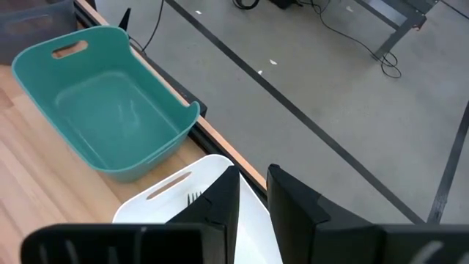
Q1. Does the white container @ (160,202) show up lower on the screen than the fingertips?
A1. yes

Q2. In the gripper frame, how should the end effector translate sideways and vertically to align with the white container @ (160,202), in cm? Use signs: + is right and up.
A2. -9.6, -11.8

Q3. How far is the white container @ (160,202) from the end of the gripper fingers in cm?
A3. 20.4

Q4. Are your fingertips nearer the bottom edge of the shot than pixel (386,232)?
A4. no

